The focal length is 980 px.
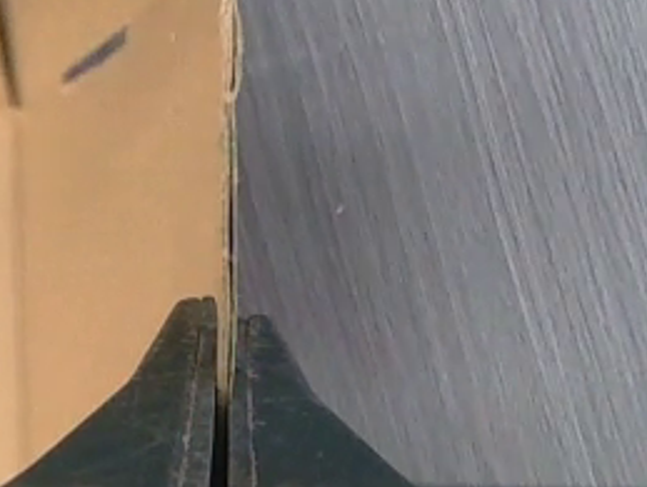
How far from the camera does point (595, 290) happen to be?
356mm

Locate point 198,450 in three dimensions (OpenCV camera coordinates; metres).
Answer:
(-0.012, 0.019, 0.090)

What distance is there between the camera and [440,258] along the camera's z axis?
1.139 feet

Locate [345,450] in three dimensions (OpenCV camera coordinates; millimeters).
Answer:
(2, 19, 92)

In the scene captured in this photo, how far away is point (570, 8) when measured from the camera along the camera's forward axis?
1.167ft

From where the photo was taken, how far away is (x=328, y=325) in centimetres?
34.1

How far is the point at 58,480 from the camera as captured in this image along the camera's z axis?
0.081m

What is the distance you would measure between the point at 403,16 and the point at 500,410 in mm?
143

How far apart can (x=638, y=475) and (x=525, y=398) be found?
49 mm

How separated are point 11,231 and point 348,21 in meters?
0.136

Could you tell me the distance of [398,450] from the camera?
344mm

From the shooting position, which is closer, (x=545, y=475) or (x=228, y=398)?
(x=228, y=398)

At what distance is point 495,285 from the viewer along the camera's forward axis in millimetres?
350

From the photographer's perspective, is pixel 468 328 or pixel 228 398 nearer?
pixel 228 398

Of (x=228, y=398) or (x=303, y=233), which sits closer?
(x=228, y=398)

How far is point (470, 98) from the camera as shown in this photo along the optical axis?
0.349m

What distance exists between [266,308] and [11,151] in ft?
0.330

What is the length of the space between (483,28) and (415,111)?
0.127 ft

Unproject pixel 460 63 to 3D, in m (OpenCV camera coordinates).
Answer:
(0.048, -0.064, 0.349)

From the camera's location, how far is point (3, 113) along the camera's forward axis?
0.985 ft

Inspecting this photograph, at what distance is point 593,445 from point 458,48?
0.148m
